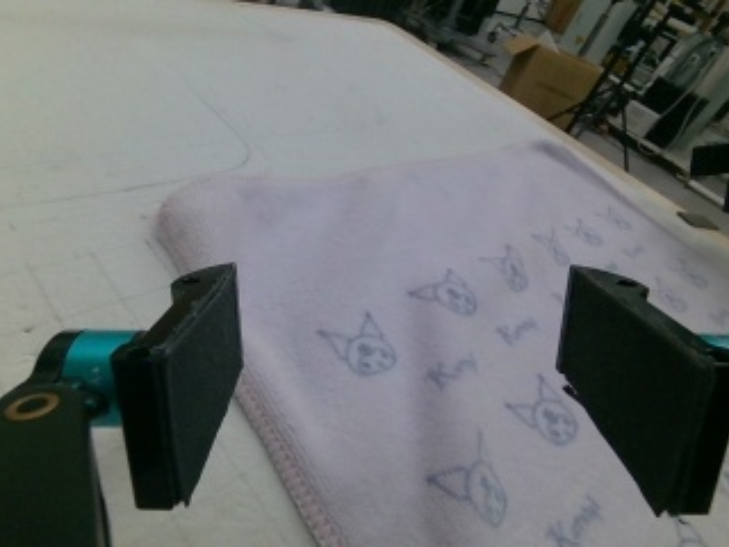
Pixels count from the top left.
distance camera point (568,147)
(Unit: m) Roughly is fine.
0.48 m
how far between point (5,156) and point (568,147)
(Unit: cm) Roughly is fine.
45 cm
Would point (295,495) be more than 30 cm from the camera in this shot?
No
